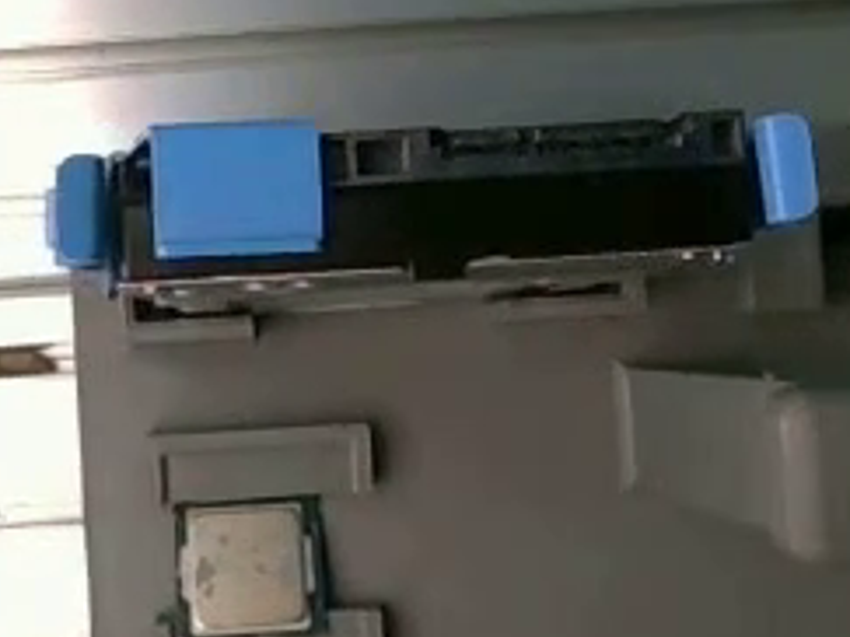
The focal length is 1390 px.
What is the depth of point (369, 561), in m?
0.363
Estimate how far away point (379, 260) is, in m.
0.217
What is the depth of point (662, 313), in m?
0.367
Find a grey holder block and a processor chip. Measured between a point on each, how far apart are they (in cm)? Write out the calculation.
Grey holder block: pixel (841, 470), depth ≈ 22.6 cm
Processor chip: pixel (243, 554), depth ≈ 35.5 cm
Gap in the image plane ≈ 11.0 cm
Depth gap = 35.5 - 22.6 = 12.9 cm
Total distance = sqrt(gap in the image plane^2 + depth gap^2) = sqrt(11.0^2 + 12.9^2) = 17.0 cm
